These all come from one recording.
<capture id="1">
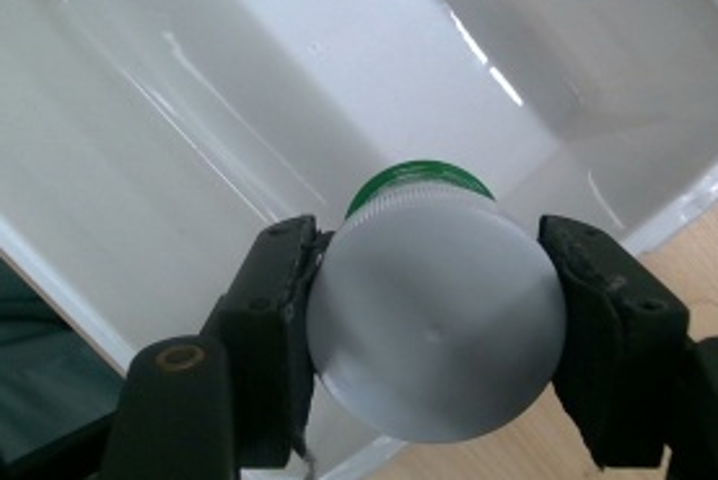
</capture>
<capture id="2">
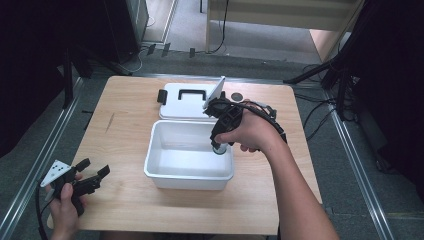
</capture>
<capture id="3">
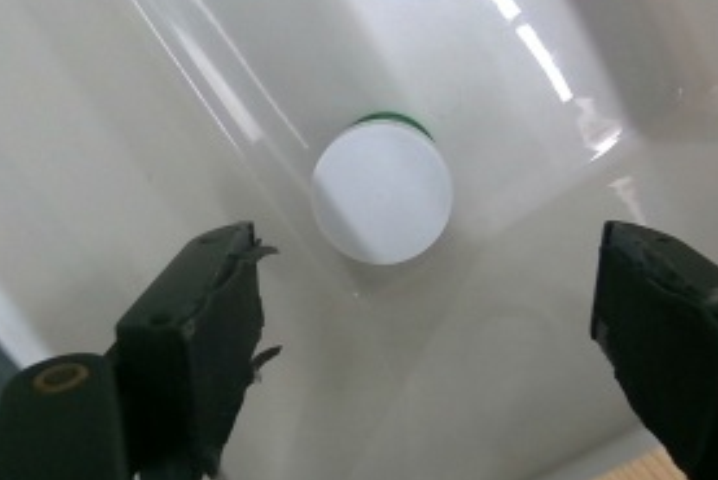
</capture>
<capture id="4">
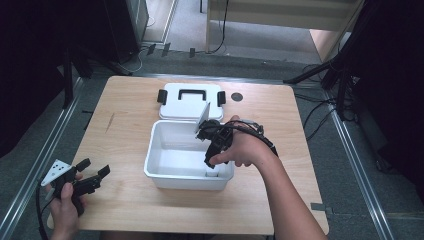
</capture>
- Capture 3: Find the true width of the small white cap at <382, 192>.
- Something like 1.6 in.
